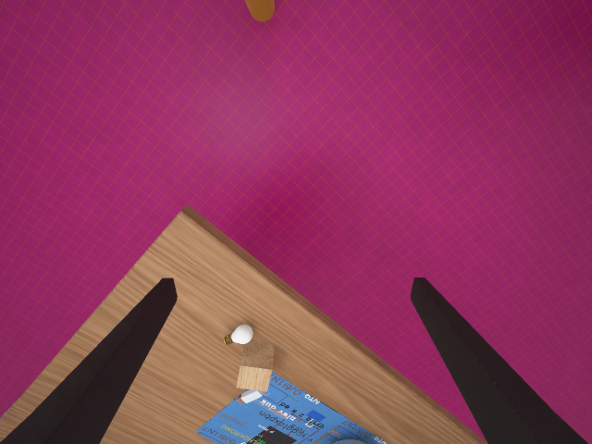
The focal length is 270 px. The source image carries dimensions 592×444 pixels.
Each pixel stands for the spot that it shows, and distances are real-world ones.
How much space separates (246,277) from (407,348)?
4.969 feet

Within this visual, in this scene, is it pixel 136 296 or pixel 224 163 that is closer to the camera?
pixel 136 296

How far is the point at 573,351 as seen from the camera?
159.6 cm

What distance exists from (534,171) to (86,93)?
6.102 feet

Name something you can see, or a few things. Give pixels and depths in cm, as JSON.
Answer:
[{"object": "block", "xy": [256, 366], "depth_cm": 39.9}, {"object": "plug", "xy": [250, 396], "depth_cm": 47.5}, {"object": "bulb", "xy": [240, 335], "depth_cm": 40.3}]

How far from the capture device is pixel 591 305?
1.465 m

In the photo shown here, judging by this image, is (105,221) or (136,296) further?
(105,221)

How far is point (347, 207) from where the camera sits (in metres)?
1.223

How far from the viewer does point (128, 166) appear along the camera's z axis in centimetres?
113.6

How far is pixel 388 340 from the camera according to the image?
153.6cm

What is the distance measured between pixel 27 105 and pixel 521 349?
2.692 meters

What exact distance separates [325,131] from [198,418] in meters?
0.990

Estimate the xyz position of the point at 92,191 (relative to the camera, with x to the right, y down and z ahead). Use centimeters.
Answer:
(-88.2, -13.5, 117.3)

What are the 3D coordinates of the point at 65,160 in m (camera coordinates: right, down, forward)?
(-0.958, -0.255, 1.121)

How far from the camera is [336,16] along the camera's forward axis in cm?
94.9

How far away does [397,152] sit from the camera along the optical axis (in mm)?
1133

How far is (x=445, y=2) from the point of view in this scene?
0.939m

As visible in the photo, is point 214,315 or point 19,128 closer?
point 214,315
